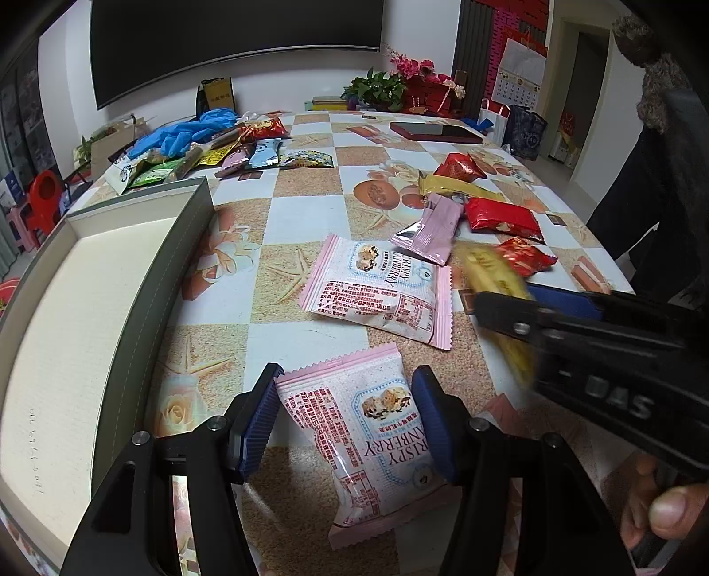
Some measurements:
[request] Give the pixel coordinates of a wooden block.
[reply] Not visible
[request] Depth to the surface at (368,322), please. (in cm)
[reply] About 12.8cm
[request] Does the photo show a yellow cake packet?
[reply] Yes
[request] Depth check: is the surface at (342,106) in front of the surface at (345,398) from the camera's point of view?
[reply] No
